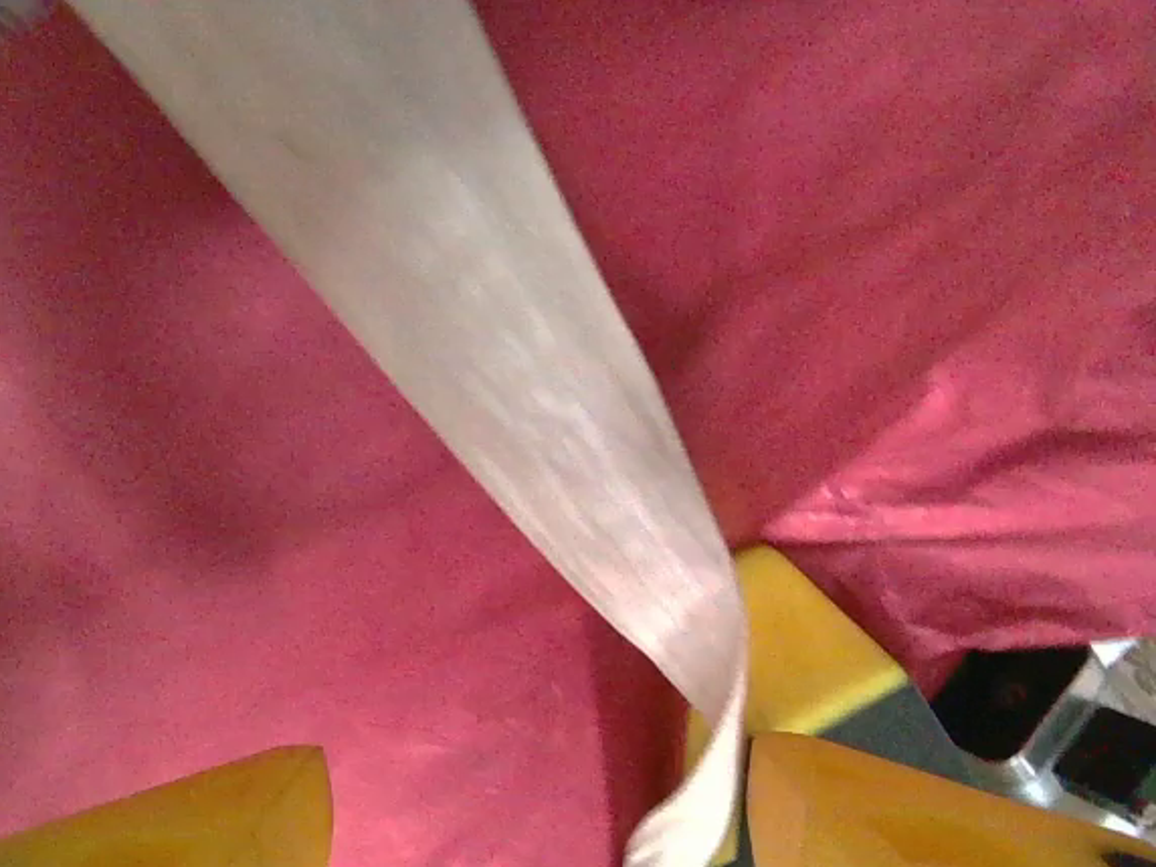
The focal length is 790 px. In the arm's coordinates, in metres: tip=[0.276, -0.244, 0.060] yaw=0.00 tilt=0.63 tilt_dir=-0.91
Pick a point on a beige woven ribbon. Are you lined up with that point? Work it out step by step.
Beige woven ribbon: pixel (358, 120)
Where the gripper would land, going straight down: (431, 558)
Offset right in the picture ≈ 0.002 m
Offset up in the picture ≈ 0.062 m
Picture right, in the arm's axes = (cos(yaw), sin(yaw)) = (cos(0.00), sin(0.00)) = (1.000, 0.000)
Picture up, in the arm's axes = (-sin(yaw), cos(yaw)) = (0.000, 1.000)
Move = offset right × picture right + offset up × picture up = 0.002 × (1.000, 0.000) + 0.062 × (0.000, 1.000) = (0.002, 0.062) m
Target = tip + move = (0.276, -0.244) + (0.002, 0.062) = (0.278, -0.182) m
Distance to move = √(0.002² + 0.062²) = 0.062 m
Lined up (within 0.02 m)? 0.062 ≥ 0.02, so no
